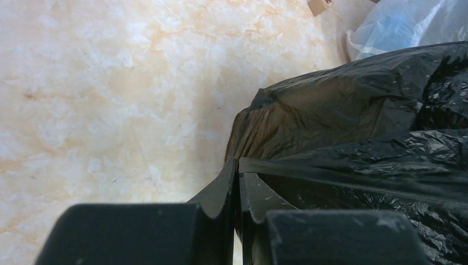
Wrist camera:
aim check on the bagged bin at pixel (358, 125), tolerance 4.6 cm
True or false?
false
Along the approach vector, what's the offset from the TCP to the bagged bin at pixel (358, 125)? Give it in cm. Digits only.
2
How big is the sideways gap from the hand to the bag at pixel (405, 24), and which way? Give it in cm. Digits only. Use signs: + is right.
27
